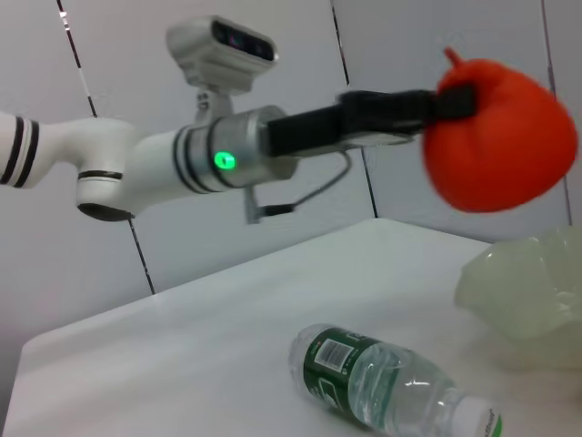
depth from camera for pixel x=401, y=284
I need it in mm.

Around 667 mm.

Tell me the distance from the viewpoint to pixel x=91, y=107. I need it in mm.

Around 798 mm.

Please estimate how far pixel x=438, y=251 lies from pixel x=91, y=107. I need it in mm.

Around 530 mm.

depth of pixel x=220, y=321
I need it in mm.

Around 689 mm.

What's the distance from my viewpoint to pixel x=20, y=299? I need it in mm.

Around 820 mm.

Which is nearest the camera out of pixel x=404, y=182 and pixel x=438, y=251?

Pixel x=438, y=251.

